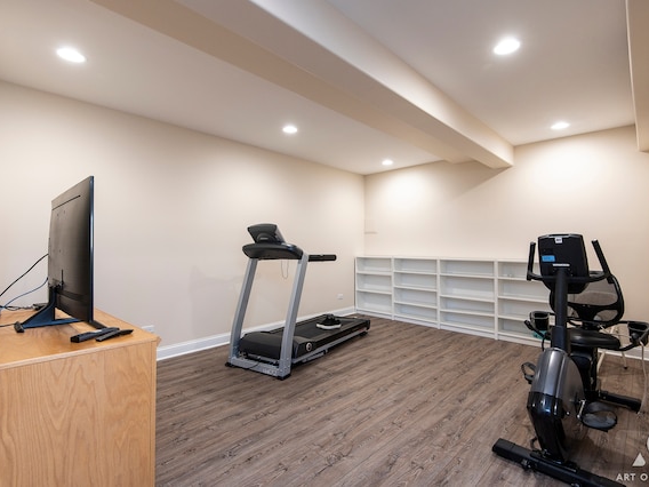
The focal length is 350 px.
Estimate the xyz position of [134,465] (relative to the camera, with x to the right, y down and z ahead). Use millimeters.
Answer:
(-754, 883, 1412)

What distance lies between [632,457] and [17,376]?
10.3 ft

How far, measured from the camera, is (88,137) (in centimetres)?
345

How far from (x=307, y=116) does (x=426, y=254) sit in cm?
317

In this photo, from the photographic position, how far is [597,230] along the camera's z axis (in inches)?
163

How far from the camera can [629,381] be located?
321cm

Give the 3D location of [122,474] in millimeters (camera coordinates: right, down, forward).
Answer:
(-781, 899, 1381)

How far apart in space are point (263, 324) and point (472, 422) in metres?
3.06

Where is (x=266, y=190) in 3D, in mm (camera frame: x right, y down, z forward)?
(-811, -754, 4993)

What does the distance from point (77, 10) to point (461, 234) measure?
4986mm

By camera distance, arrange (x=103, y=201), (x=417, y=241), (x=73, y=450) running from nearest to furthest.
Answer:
(x=73, y=450) < (x=103, y=201) < (x=417, y=241)

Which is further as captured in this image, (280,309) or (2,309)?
(280,309)

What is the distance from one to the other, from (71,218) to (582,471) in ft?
9.65

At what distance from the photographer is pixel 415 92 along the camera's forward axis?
2.83 meters

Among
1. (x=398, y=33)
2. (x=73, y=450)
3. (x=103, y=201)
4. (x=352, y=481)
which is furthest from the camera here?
(x=103, y=201)

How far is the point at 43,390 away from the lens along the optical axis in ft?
4.12

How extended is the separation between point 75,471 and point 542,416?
84.0 inches

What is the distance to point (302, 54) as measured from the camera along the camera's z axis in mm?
2085

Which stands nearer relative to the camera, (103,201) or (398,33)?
(398,33)

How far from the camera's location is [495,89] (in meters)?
3.11

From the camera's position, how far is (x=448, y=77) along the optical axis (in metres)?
2.92

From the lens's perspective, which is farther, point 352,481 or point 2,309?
point 2,309

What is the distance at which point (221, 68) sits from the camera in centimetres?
273
